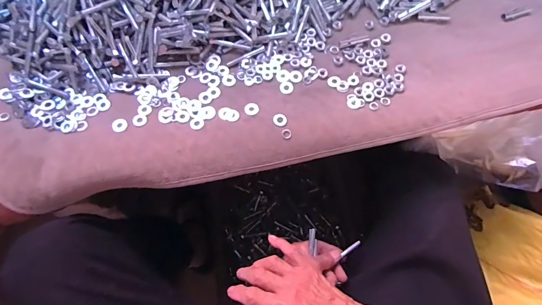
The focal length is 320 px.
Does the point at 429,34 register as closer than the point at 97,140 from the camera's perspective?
No

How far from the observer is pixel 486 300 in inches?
16.31

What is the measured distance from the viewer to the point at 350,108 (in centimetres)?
41.9

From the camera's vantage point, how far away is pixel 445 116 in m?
0.410

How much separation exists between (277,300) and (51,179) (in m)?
0.301

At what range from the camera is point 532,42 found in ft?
1.428

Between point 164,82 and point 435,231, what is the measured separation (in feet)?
1.373

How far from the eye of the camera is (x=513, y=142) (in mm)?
437

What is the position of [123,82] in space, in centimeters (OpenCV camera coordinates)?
(-19.4, -9.3, 42.5)

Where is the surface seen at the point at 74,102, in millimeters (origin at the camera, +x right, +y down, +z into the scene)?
(-255, -64, 419)

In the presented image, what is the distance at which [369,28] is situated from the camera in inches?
18.01

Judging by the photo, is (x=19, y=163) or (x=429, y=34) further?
(x=429, y=34)

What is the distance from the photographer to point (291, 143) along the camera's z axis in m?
0.403

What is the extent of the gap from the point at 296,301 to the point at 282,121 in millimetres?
207

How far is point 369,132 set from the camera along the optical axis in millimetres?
411

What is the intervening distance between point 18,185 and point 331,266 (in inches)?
15.93

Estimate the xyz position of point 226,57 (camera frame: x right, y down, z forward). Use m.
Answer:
(-0.061, -0.130, 0.442)

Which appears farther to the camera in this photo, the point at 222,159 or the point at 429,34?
the point at 429,34

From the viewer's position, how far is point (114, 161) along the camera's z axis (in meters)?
0.398

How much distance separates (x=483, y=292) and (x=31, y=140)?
23.79 inches

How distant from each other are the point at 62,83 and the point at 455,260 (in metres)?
0.570
